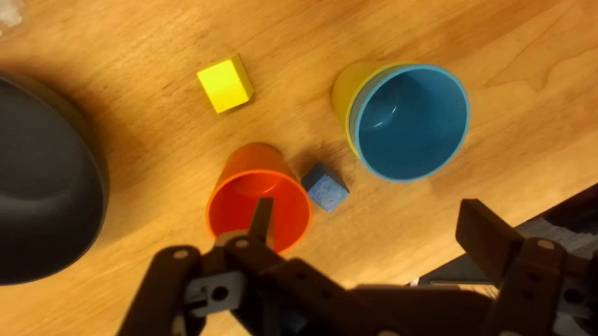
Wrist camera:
- What distance separates the yellow cup at (348, 93) from the camera (centimeters)? No need to be exact.
- 24 cm
- What's the depth of the black bowl at (45, 144) in this frame (centimeters)? No need to be exact.
- 29 cm
- Which one is closer up, the blue cup at (413, 123) or the orange cup at (252, 184)?
- The blue cup
- how far behind the yellow block at (226, 83), depth-wise, is the blue block at (325, 187) (centimeters)? No need to be exact.
- 5 cm
- The black bowl at (45, 144) from the blue cup at (413, 123), distance (centimeters)? No need to be exact.
- 30 cm
